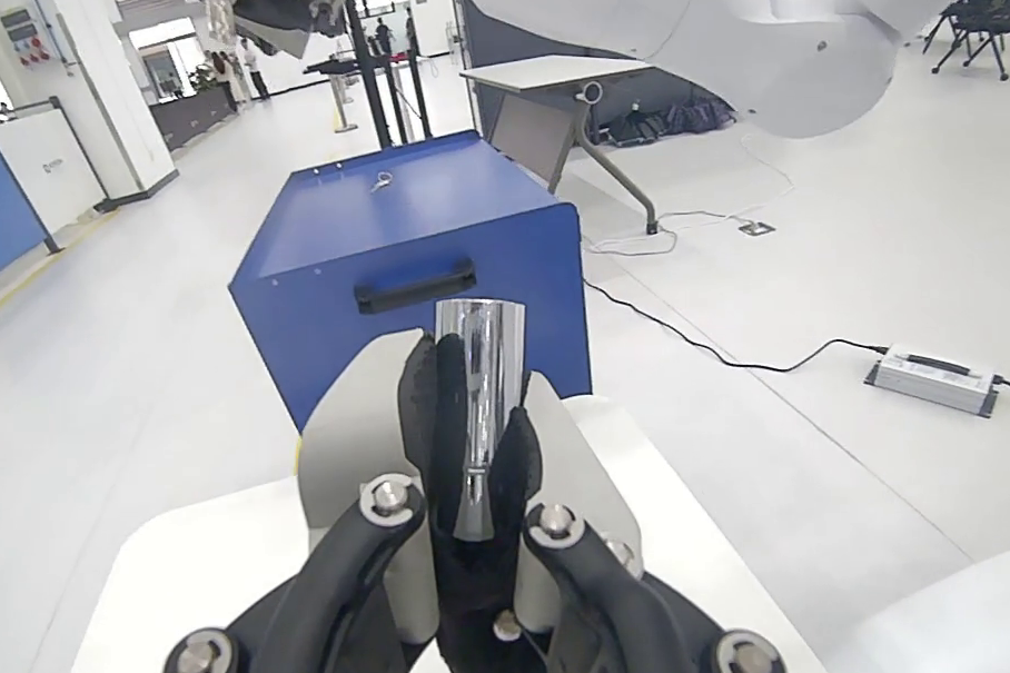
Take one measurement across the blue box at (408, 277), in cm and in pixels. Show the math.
Physical span ≈ 40.1 cm
Opposite edges: (235, 299), (580, 256)
Apparent span = √((580 − 235)² + (299 − 256)²) = 348 px
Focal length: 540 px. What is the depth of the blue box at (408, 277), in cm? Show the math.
Depth = focal length × physical span ÷ apparent span = 540 × 40.1 ÷ 348 = 62.2 cm
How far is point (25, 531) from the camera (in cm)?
157.4
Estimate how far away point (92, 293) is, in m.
3.259
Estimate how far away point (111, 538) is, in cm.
147.6
